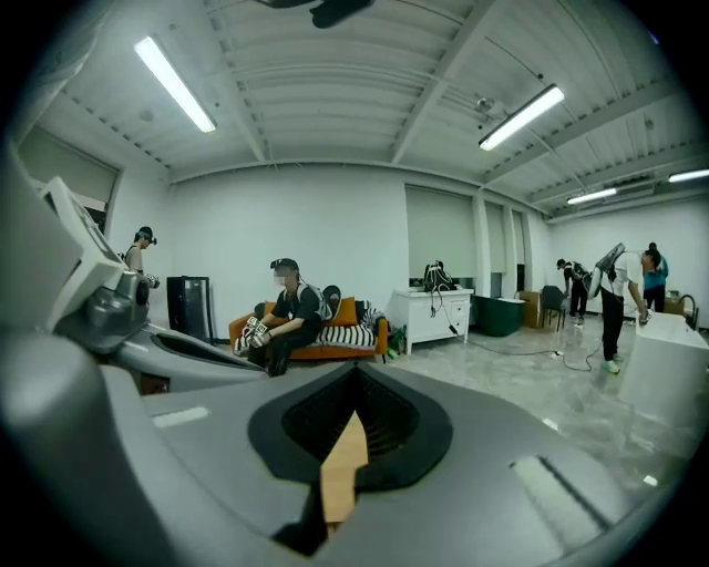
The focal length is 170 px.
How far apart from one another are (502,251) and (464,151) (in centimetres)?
217.5

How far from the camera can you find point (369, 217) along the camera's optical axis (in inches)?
90.29

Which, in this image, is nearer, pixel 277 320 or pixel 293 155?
pixel 277 320

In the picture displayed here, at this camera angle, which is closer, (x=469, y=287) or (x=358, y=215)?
(x=358, y=215)

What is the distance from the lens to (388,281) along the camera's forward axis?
7.711 ft

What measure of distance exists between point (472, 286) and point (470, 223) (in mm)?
1191

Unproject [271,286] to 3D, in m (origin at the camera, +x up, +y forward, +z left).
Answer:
(-0.072, 2.135, 1.170)

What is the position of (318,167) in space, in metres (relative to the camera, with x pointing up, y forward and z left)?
(1.677, 2.161, 0.578)

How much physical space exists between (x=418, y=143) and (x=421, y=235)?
1376 mm

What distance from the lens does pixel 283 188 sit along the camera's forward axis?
82.82 inches

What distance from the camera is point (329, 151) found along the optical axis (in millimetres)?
1991

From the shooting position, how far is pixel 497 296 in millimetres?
2906

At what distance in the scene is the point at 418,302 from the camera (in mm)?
1916

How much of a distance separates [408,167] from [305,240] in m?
1.892

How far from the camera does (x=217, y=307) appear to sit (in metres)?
2.011

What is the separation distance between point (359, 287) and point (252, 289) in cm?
150.5

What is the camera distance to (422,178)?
2410mm

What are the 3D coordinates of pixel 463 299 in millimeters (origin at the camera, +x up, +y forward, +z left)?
(-248, 2007, -1414)

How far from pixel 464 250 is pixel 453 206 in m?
0.830

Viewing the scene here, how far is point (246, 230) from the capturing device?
2052 mm

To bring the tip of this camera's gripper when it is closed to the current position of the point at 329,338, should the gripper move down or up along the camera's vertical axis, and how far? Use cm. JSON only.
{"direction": "down", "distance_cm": 53.0}

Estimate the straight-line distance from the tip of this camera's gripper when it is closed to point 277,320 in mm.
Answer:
1727

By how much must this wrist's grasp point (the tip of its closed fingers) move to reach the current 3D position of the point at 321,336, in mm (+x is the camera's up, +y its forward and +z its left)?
(-519, 1558, 364)

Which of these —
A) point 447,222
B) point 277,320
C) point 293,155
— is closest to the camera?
point 277,320

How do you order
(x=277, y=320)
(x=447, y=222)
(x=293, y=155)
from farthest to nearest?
1. (x=447, y=222)
2. (x=293, y=155)
3. (x=277, y=320)

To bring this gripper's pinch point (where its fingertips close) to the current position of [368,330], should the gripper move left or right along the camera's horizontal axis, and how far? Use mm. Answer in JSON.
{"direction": "right", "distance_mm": 124}

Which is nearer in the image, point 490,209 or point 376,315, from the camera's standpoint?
point 376,315
